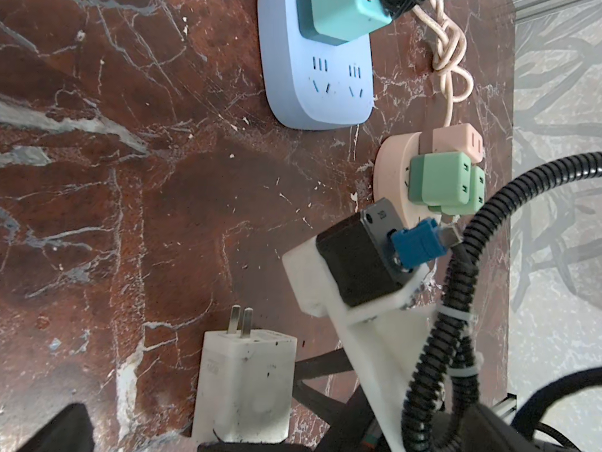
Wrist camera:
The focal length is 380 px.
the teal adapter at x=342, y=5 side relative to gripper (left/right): Right
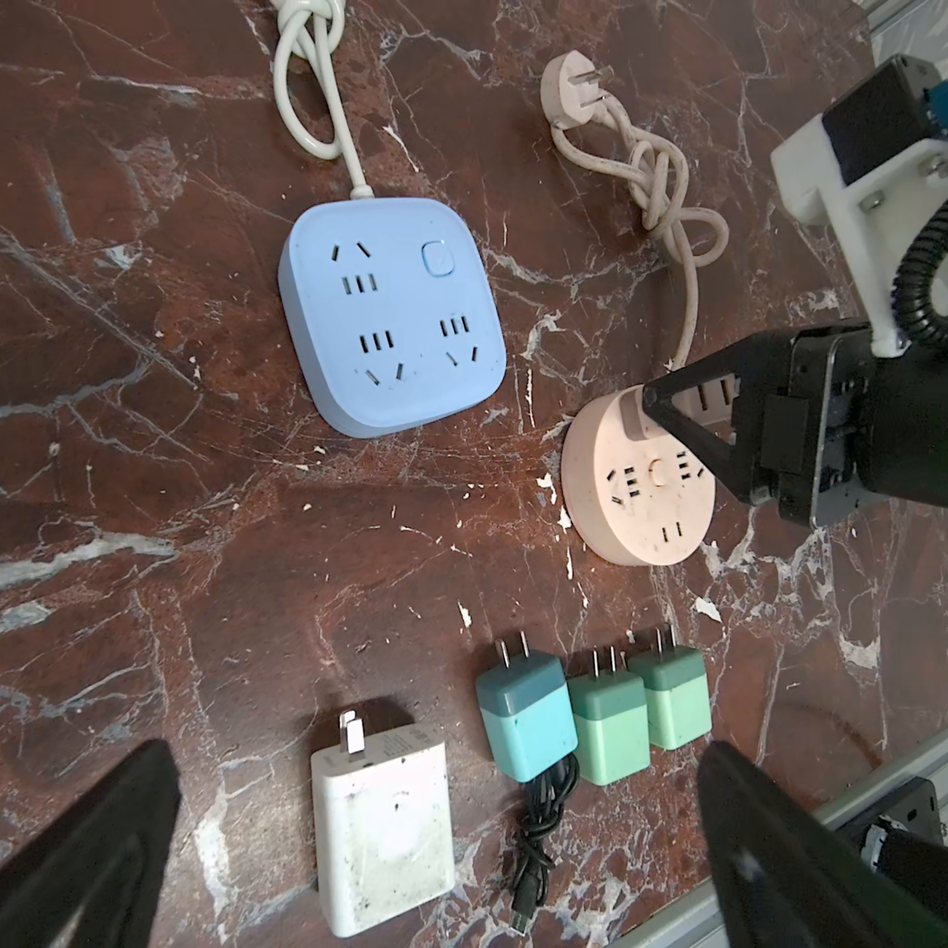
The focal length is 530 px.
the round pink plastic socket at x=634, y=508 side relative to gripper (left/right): Right
